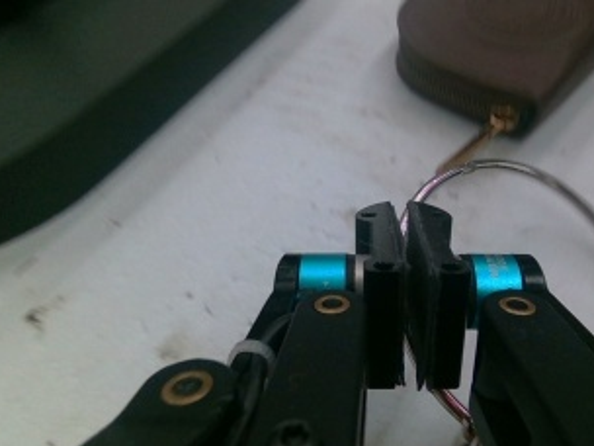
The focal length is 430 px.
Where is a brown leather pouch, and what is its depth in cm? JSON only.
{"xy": [491, 53], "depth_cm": 17.2}
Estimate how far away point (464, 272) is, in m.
0.08
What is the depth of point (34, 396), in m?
0.13
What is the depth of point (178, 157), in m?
0.18
